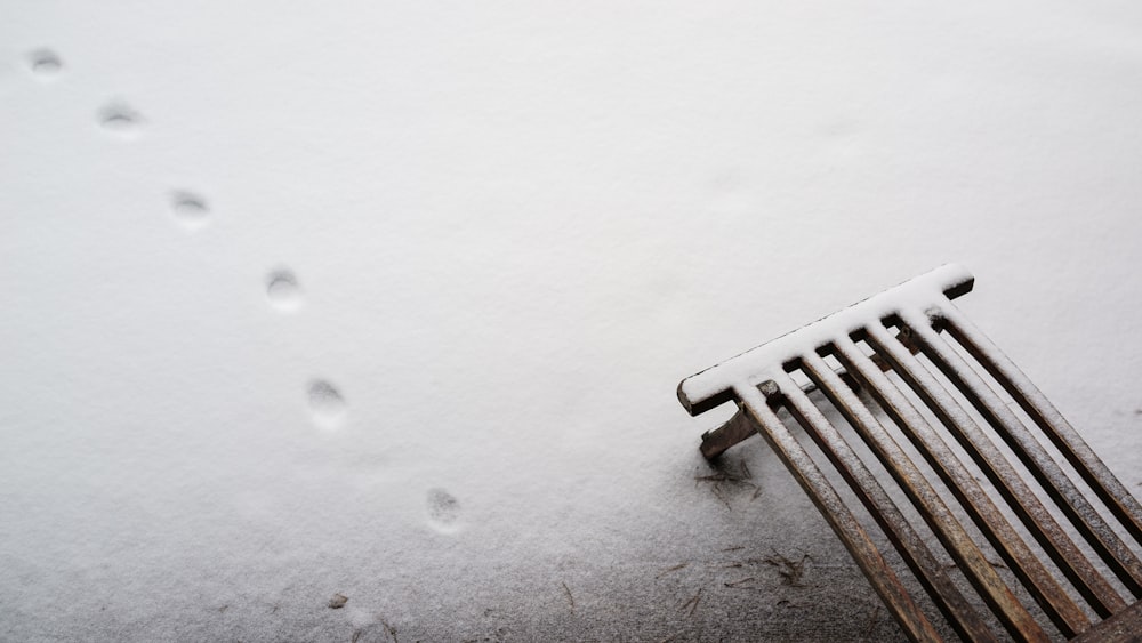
A gripper closing on the brown wooden plank at 966,492 needs an opening of about three centimetres.
The depth of the brown wooden plank at 966,492 is one hundred fourteen centimetres.
The longest side of the brown wooden plank at 966,492 is approximately forty-six centimetres.
